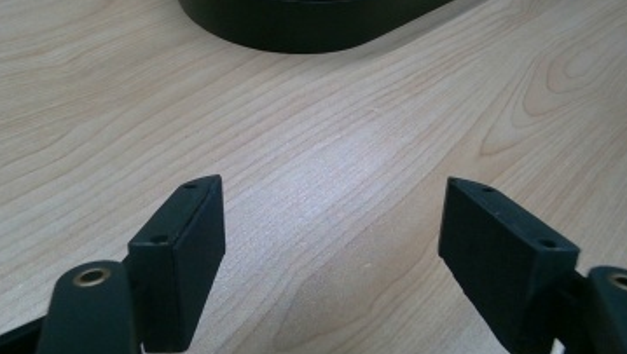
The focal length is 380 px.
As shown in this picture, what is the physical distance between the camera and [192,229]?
0.08 metres

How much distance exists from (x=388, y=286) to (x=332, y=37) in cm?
14.0

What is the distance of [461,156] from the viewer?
180 mm

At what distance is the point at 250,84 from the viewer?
0.20 meters

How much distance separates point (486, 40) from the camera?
24.5cm

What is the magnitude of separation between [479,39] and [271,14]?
0.448 ft

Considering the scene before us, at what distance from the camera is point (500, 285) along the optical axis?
78mm

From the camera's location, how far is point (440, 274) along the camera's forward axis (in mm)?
142

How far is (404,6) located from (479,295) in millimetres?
196

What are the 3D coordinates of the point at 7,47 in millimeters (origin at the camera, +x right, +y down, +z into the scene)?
(-161, -68, 192)

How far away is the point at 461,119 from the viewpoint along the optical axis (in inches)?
7.74

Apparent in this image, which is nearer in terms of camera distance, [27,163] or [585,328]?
[585,328]

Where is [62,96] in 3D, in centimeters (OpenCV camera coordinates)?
(-12.0, -3.8, 17.5)

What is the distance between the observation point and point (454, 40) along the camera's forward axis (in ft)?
0.79

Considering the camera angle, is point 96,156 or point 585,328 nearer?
point 585,328

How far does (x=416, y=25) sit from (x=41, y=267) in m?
0.24

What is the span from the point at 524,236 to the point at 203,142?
13.3cm

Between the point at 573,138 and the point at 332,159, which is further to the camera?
the point at 573,138

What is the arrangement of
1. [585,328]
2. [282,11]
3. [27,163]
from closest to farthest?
[585,328]
[27,163]
[282,11]

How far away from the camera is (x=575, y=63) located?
9.41 inches

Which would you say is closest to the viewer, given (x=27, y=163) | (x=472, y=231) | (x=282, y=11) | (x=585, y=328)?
(x=585, y=328)

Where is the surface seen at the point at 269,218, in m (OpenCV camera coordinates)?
(-0.017, 0.016, 0.148)

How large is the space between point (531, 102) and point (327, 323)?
168 millimetres
